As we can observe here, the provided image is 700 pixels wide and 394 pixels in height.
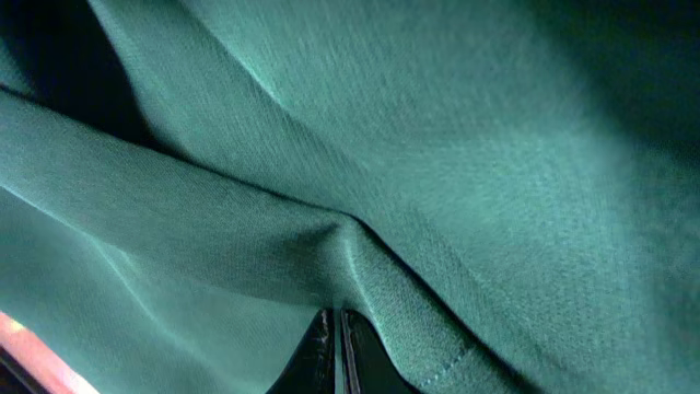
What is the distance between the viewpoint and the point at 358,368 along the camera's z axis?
0.062m

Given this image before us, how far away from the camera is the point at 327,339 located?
0.073 meters

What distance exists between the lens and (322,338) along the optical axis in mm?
74
